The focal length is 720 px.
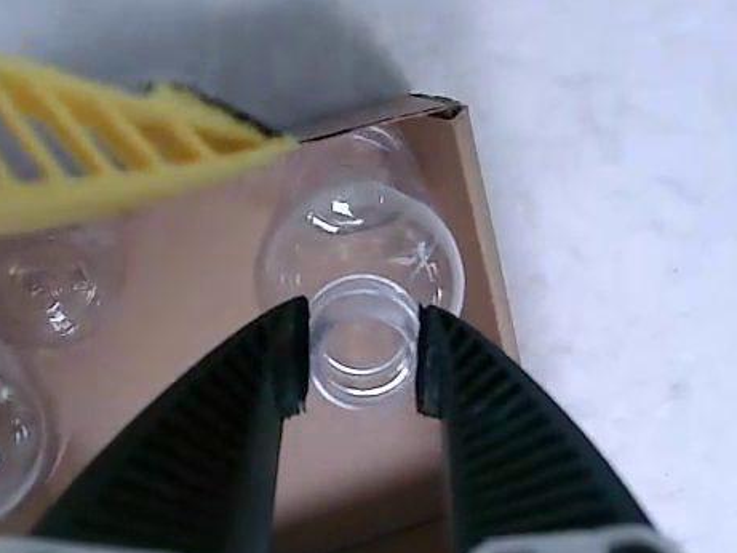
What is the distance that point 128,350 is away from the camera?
0.226 meters

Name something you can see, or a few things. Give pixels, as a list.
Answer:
- bottle (365, 256)
- shallow brown cardboard box (483, 246)

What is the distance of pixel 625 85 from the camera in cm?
22.7

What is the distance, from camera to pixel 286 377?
0.394ft

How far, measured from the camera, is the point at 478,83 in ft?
0.722

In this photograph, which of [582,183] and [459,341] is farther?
[582,183]

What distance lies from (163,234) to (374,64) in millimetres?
81

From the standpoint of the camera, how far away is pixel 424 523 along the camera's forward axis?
0.260 meters

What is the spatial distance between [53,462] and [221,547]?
17.0 centimetres

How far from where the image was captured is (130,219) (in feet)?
0.709

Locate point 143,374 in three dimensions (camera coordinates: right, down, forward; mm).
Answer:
(-70, 31, 229)

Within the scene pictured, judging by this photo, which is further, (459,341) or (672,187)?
(672,187)

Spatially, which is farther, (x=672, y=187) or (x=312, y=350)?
(x=672, y=187)

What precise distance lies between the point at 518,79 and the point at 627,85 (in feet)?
0.120

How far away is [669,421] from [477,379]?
0.182 m

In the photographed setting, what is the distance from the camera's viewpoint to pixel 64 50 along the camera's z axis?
0.665 feet

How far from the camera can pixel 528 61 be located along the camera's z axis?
0.723ft

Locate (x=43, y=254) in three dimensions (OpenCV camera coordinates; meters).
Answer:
(-0.095, -0.006, 0.215)
